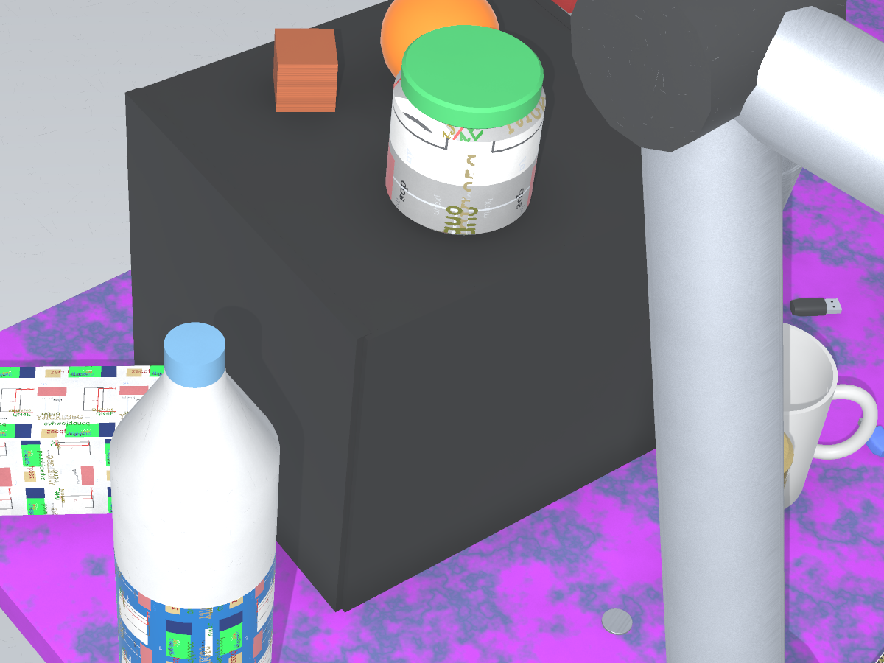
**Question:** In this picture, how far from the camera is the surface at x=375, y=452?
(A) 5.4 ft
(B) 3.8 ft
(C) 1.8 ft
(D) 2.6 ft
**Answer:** (B)

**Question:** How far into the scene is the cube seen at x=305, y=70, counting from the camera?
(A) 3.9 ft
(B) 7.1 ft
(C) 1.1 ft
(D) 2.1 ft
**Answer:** (A)

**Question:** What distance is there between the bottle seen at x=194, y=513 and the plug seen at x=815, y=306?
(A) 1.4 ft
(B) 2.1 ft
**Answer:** (B)

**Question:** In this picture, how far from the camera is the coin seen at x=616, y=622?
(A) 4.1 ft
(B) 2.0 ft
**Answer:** (A)

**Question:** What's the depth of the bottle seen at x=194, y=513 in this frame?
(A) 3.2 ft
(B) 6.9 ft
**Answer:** (A)

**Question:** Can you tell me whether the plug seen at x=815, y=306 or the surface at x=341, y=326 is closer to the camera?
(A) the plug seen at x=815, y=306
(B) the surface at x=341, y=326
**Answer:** (B)

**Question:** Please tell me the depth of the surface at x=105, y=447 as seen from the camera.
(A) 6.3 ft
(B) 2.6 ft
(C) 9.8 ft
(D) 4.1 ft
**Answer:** (D)

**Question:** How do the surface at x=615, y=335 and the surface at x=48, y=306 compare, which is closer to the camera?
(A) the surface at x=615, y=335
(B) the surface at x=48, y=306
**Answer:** (A)

